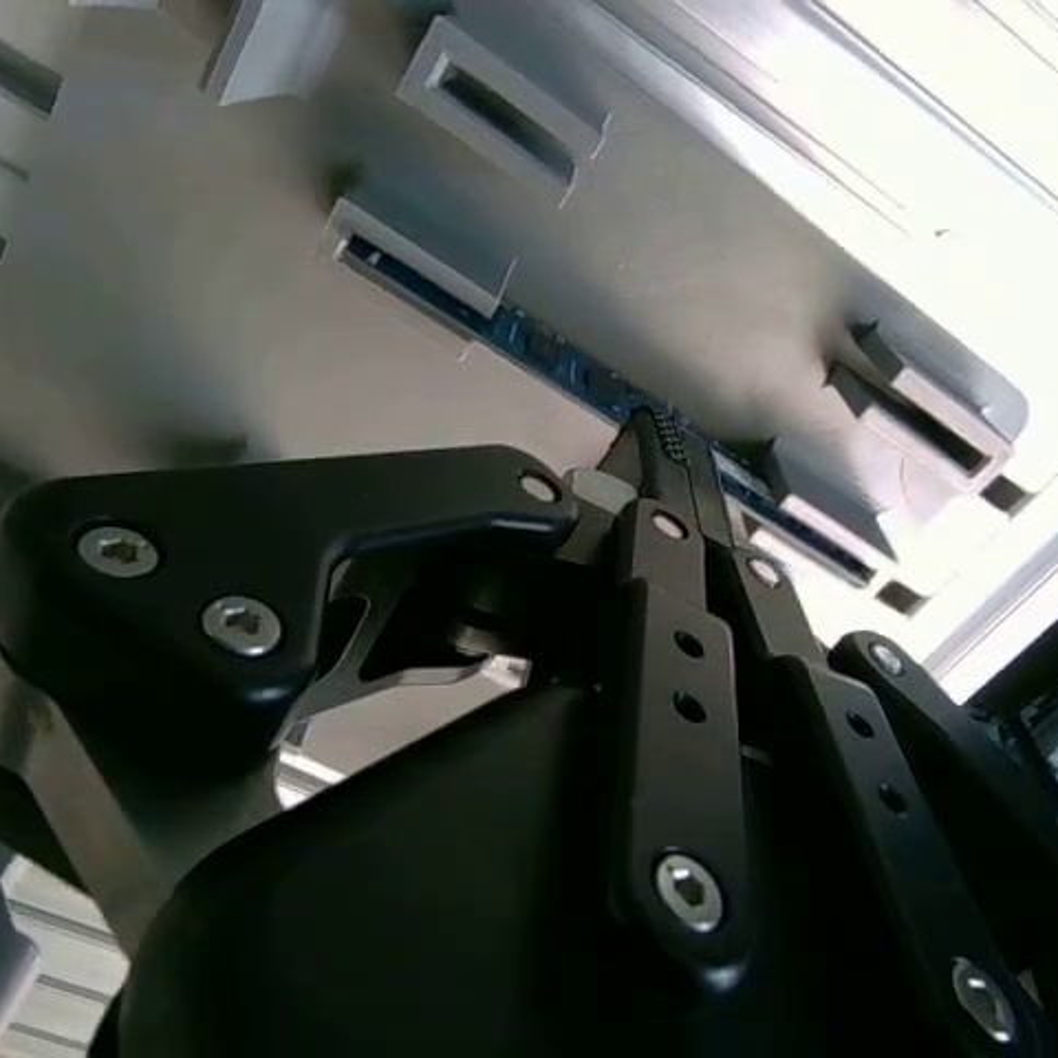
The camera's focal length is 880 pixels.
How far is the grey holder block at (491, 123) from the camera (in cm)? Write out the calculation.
Physical size ≈ 1.5 cm
Opposite edges: (475, 150), (523, 73)
Size in pixels = sqrt((523 - 475)^2 + (150 - 73)^2) = 91 px
Depth = focal length * physical size / size in pixels = 880 * 1.5 / 91 = 14.5 cm
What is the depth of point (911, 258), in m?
0.195
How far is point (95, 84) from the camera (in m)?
0.174
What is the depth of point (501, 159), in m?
0.157
